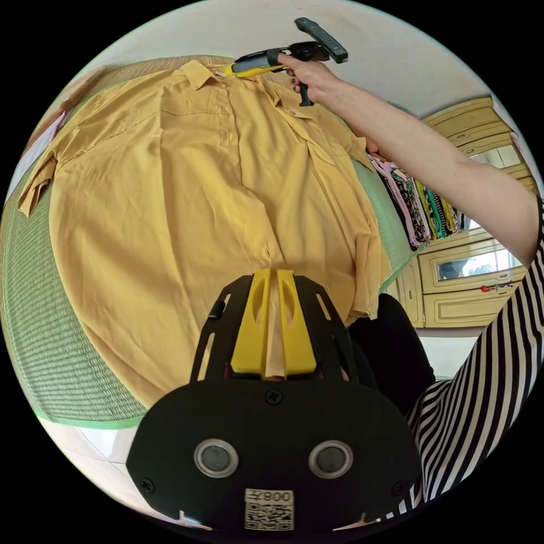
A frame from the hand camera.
[request] Camera-to-point x=296, y=325 range? In m, please.
[reply] 0.080 m
[request] Measure how far point x=145, y=271 and point x=165, y=379 are from each other. In m, please.
[reply] 0.108 m
[request] I need to know: is point x=151, y=360 over 0.3 m from the camera? Return a boolean.
[reply] false
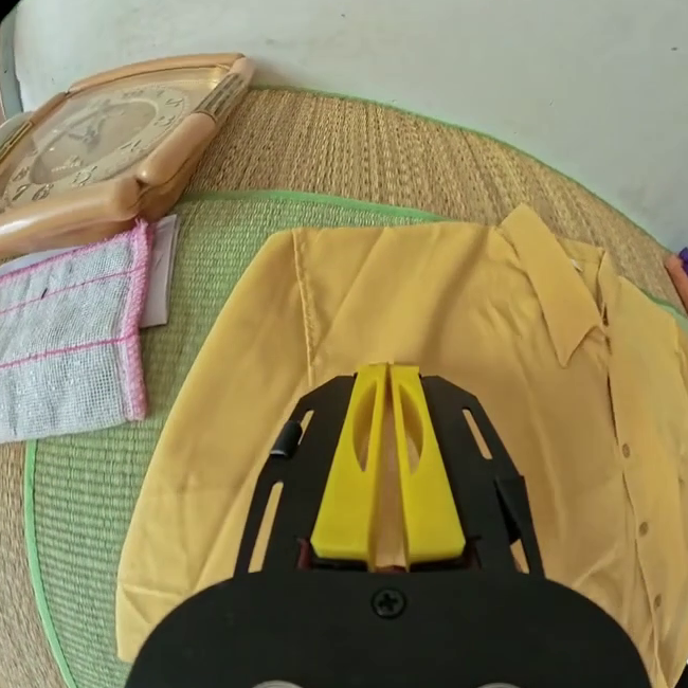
[request] Camera-to-point x=267, y=211 range? In m, please.
[reply] 0.265 m
[request] Measure how far point x=527, y=175 and point x=220, y=501 are from each other. In m, please.
[reply] 0.613 m
[request] I need to know: is point x=585, y=307 over 0.5 m from the camera? Return a boolean.
[reply] false
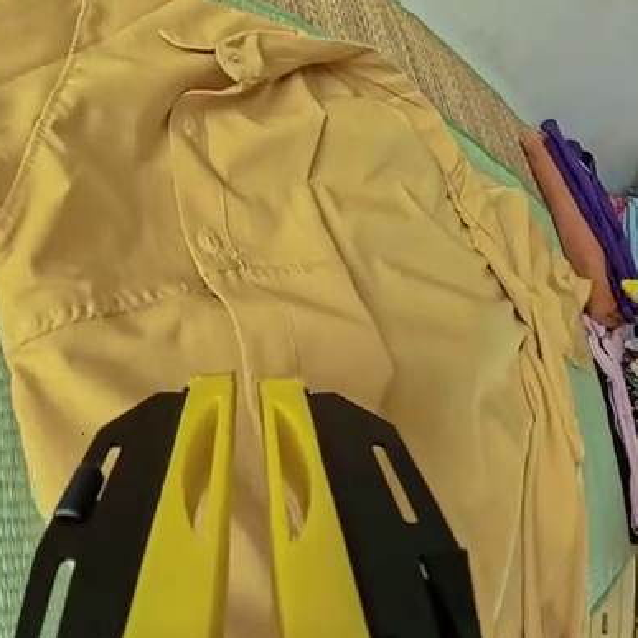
[request] Camera-to-point x=88, y=417 range? In m, please.
[reply] 0.181 m
[request] Measure how far point x=371, y=238 and point x=140, y=112 are from each other. In m, please.
[reply] 0.211 m
[request] I need to know: is point x=140, y=112 over 0.54 m from the camera? Return a boolean.
[reply] false
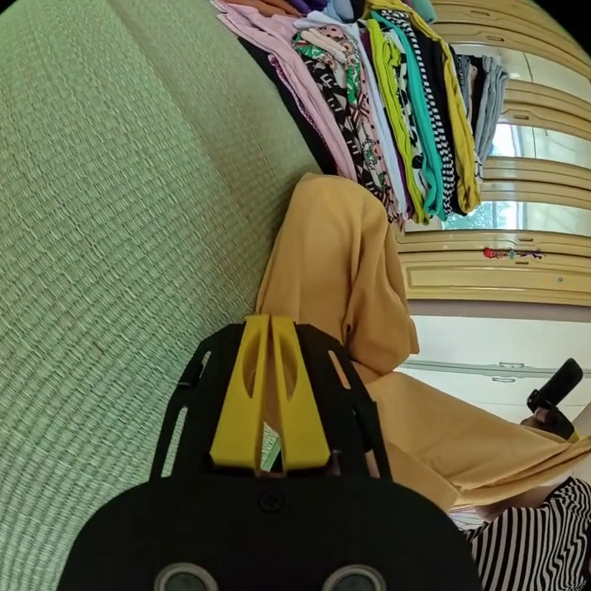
[request] Camera-to-point x=230, y=489 range? In m, please.
[reply] 0.042 m
[request] Measure how far point x=318, y=457 and point x=230, y=489 are from each other. In m, please.
[reply] 0.028 m
[request] I need to know: is point x=231, y=517 over 0.02 m from the camera? Return a boolean.
[reply] true
